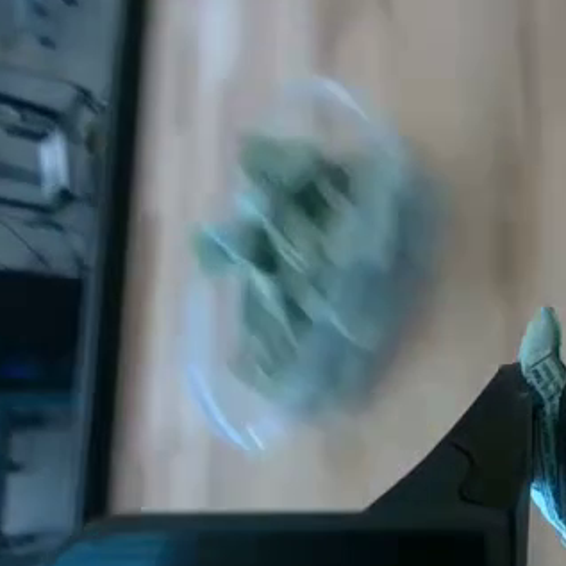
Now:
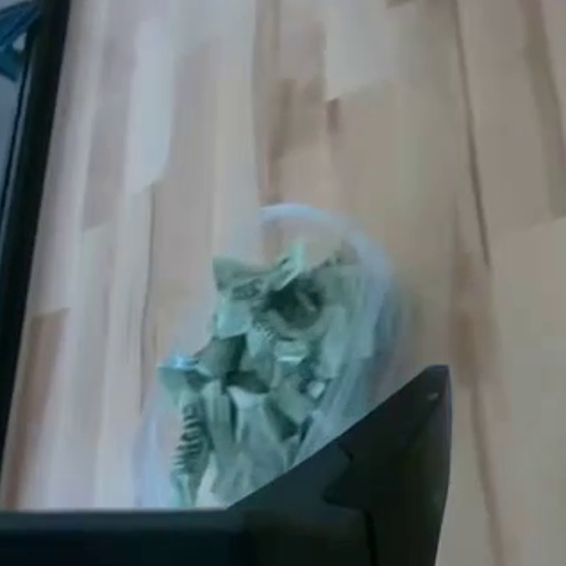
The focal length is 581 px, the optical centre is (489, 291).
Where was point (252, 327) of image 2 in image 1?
[272, 224]
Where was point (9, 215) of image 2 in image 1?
[114, 117]
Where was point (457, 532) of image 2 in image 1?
hidden
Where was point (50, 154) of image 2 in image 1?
[148, 56]
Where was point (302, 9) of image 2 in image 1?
out of view
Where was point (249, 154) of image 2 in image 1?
[305, 41]
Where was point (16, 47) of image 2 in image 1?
out of view
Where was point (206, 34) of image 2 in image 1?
out of view
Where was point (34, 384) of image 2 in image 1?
[140, 279]
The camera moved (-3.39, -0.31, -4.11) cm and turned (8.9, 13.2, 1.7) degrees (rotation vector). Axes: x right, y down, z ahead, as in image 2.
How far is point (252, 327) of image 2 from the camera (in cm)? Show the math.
Same point in image 1: (272, 224)
Lens distortion: small
Corrected for the turn = (272, 224) rotated by (-8.9, -13.2, -1.7) degrees = (103, 322)
Shift in x = 103 - 252 = -149 px
Pixels from centre = 103 - 489 = -386 px
Depth = (focal length × move right - pixels from centre × move ahead) / shift = (581 × (-3.39) - (-386) × (-4.11)) / (-149) = (-1969.59 - 1586.46) / (-149) = -3556.05 / (-149) = 23.9 cm
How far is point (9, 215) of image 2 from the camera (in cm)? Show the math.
Same point in image 1: (114, 117)
Lens distortion: too large to triangulate
Depth by eye ≈ 41.0 cm
